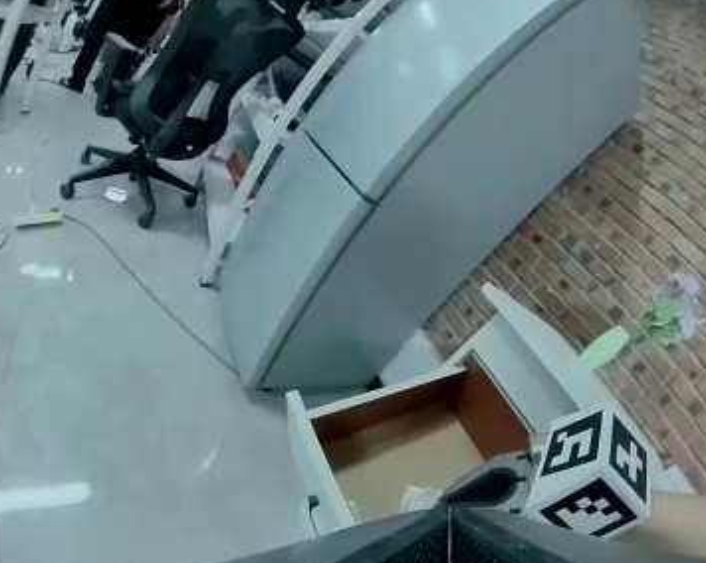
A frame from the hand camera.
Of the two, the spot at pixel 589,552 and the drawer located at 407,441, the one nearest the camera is the spot at pixel 589,552.
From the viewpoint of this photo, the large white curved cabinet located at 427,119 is 0.60 m away.
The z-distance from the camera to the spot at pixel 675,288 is 0.42 m.
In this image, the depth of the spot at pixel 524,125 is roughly 0.65 m.
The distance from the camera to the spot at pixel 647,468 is 0.11 m.
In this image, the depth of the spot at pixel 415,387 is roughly 0.42 m.
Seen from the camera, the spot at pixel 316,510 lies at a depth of 0.29 m.
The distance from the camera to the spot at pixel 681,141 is 0.62 m.
